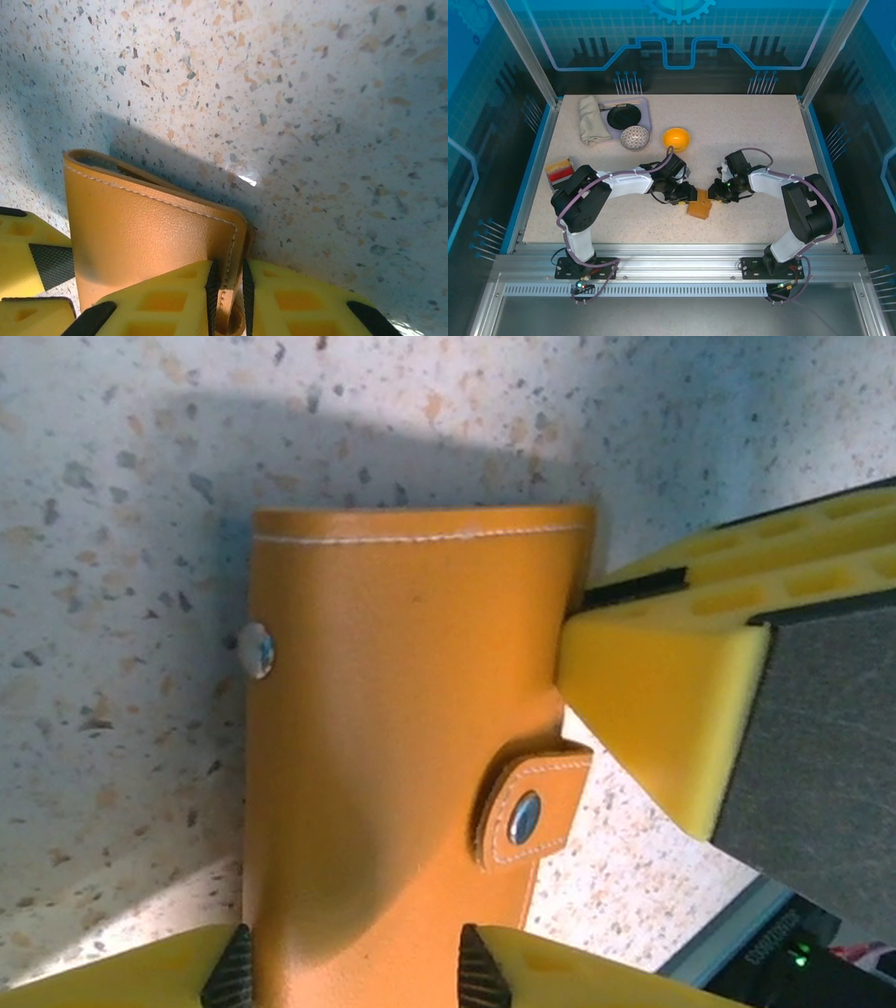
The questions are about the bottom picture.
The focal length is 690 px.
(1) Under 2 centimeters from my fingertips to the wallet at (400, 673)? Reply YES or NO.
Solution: NO.
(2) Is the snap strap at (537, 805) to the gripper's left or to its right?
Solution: Right.
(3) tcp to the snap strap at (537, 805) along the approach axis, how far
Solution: 3.2 centimeters.
